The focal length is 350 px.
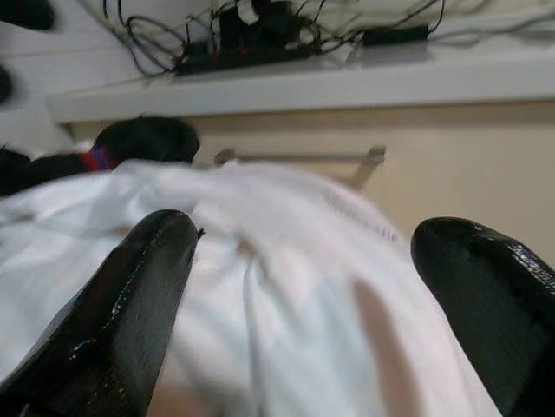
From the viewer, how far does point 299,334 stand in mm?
112

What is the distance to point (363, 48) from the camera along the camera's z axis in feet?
2.424

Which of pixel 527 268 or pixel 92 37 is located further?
pixel 92 37

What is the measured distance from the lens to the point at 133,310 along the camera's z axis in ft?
0.212

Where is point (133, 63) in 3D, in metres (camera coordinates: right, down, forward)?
(-0.251, -0.249, 0.627)

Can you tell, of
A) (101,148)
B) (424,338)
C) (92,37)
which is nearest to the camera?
(424,338)

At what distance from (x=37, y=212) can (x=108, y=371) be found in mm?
129

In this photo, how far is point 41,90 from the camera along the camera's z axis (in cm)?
47.6

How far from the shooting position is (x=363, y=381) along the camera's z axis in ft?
0.353

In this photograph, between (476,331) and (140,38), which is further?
(140,38)

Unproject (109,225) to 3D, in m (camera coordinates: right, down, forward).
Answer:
(-0.070, 0.009, 0.149)

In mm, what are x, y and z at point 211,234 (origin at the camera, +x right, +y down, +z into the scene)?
(-24, 12, 135)

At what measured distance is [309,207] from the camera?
6.74 inches

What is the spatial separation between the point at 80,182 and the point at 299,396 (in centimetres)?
14.1

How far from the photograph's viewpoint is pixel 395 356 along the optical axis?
0.388ft

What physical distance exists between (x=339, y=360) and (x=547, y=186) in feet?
1.196

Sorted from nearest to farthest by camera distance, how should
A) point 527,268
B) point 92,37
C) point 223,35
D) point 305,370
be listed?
point 527,268, point 305,370, point 92,37, point 223,35

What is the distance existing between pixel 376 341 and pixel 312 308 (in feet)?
0.083

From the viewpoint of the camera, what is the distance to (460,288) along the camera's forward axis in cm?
8.1

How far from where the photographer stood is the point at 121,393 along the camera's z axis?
0.202 feet

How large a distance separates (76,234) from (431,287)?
0.136 metres

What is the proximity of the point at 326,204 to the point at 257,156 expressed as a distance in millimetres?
250

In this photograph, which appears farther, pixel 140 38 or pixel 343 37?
pixel 343 37
